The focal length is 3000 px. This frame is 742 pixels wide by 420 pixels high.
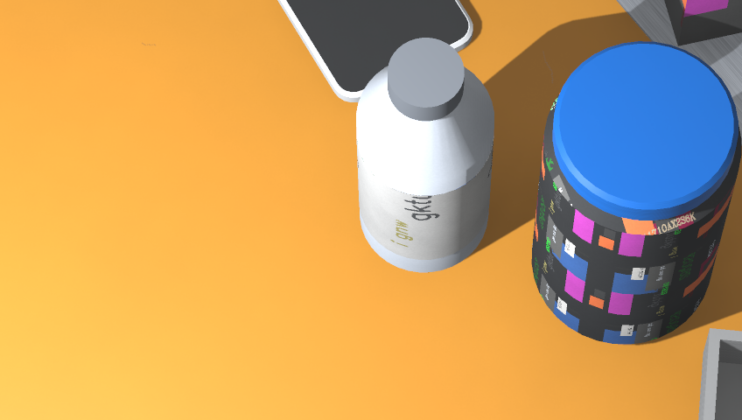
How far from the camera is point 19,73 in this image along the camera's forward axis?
1.327m

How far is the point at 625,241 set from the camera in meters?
1.163

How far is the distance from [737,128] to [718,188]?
25 millimetres

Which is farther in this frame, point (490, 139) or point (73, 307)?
point (73, 307)

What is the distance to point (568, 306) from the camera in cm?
125.3

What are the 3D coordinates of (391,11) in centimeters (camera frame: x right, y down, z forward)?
(0.9, -8.8, 132.8)

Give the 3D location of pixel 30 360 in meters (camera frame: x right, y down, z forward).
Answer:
(-0.145, 0.064, 1.276)

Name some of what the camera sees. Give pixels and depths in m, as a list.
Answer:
- jar (633, 192): 1.140 m

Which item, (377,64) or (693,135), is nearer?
(693,135)

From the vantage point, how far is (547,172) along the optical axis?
117.1 centimetres

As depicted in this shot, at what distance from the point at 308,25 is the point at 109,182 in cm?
11.2

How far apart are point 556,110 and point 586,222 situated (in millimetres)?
45

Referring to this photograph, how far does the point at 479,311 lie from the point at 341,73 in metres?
0.124

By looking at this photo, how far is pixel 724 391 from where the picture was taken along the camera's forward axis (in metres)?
1.262

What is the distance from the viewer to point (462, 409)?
1266 millimetres

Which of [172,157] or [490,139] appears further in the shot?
[172,157]

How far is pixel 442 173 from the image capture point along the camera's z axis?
1196 mm

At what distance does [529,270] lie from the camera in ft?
4.229
